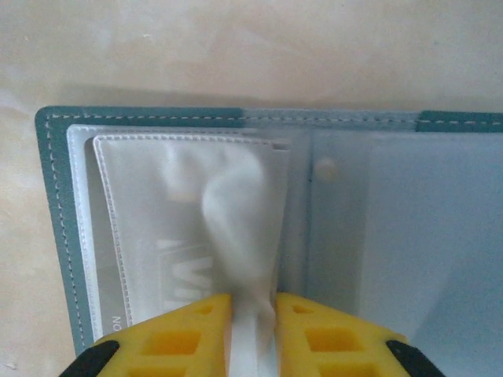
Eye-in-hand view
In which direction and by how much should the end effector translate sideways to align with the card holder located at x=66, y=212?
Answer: Roughly 2.3 inches left.
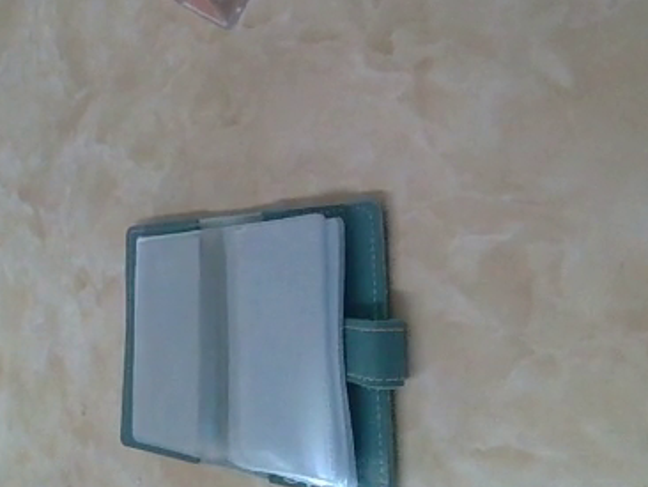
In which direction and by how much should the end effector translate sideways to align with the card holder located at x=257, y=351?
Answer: Roughly 0.9 inches left.
